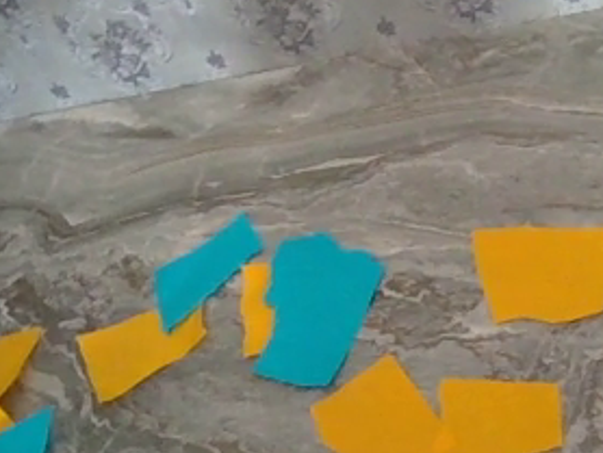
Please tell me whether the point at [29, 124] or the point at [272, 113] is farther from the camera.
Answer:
the point at [29, 124]
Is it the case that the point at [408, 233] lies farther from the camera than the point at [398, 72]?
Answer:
no
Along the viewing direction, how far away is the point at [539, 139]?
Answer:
45.0 cm
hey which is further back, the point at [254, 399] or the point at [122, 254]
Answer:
the point at [122, 254]
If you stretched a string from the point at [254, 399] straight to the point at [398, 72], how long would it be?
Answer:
24.4 cm
